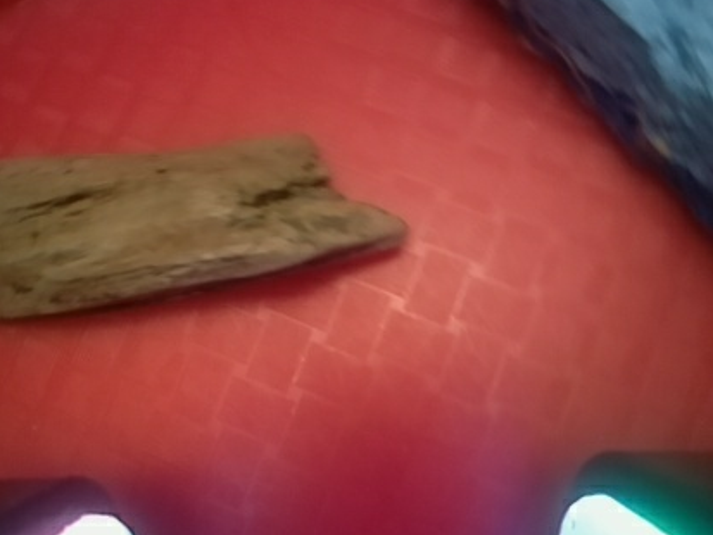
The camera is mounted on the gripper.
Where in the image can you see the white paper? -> I can't find the white paper in this picture.
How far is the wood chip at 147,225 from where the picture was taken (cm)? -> It's roughly 7.5 cm from the lens.
